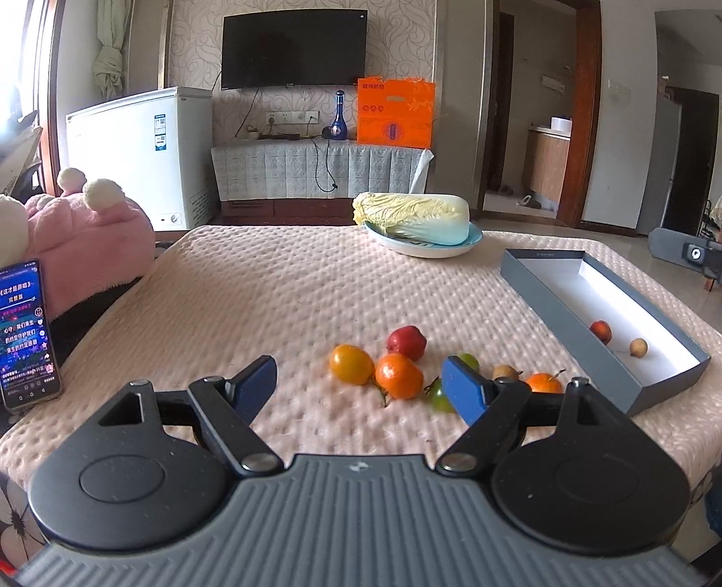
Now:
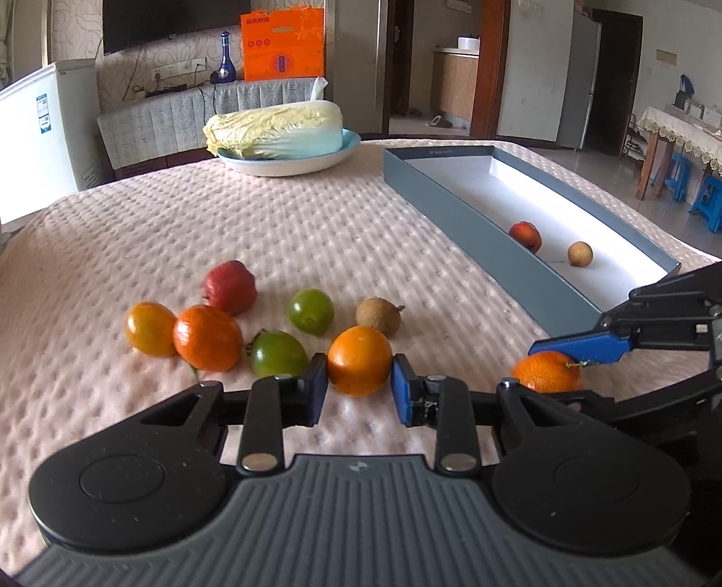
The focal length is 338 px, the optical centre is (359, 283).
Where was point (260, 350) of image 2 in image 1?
[439, 390]
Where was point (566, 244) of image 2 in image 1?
[629, 339]
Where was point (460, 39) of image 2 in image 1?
[554, 120]
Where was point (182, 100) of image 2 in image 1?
[297, 150]
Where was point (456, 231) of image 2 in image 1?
[553, 323]
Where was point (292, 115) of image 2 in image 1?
[432, 207]
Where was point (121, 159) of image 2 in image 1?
[230, 193]
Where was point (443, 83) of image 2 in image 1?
[535, 163]
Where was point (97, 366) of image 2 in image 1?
[294, 383]
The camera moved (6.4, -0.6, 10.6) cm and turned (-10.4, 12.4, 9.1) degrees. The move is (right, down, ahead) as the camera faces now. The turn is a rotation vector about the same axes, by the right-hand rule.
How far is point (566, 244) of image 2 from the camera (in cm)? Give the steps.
Same point in image 1: (629, 339)
Lens distortion: too large to triangulate
Depth ≈ 29.3 cm
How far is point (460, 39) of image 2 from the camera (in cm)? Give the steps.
Same point in image 1: (554, 120)
Lens distortion: too large to triangulate
Depth ≈ 255.4 cm
